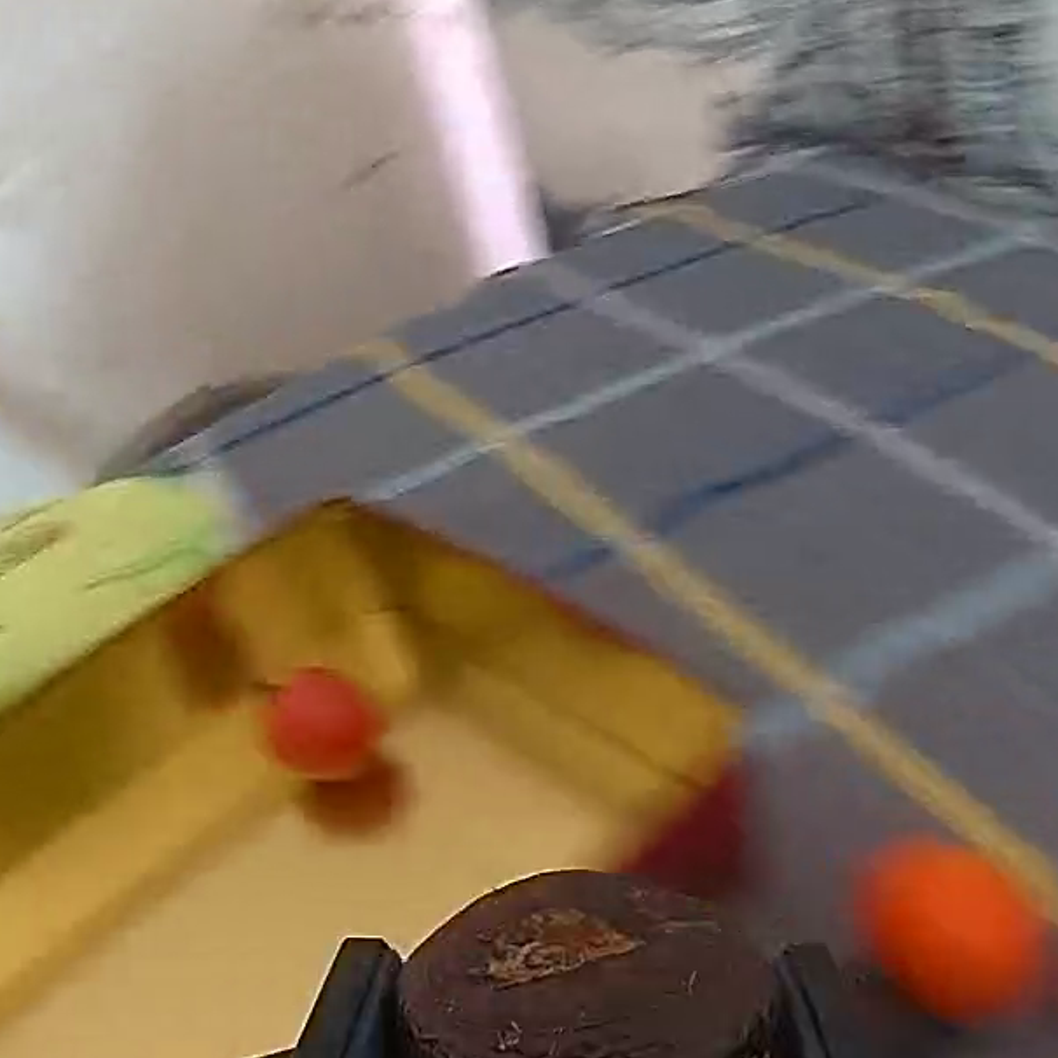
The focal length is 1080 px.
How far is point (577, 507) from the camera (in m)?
0.394
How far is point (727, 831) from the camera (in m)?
0.239
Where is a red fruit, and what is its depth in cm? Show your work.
Position in the image: (316, 721)
Edges: (281, 687), (364, 769)
Span in the image = sqrt((364 - 281)^2 + (769 - 687)^2) = 117 px
True span ≈ 3.4 cm
Distance = focal length * true span / span in the image = 1080 * 3.4 / 117 = 31.4 cm
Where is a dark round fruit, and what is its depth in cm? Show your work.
Position in the image: (578, 1029)
Edges: (397, 1026), (769, 1026)
Span in the image = 769 - 397 = 372 px
True span ≈ 3.6 cm
Distance = focal length * true span / span in the image = 1080 * 3.6 / 372 = 10.5 cm
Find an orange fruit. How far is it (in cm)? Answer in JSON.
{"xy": [947, 926], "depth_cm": 20.3}
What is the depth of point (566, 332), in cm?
51.2
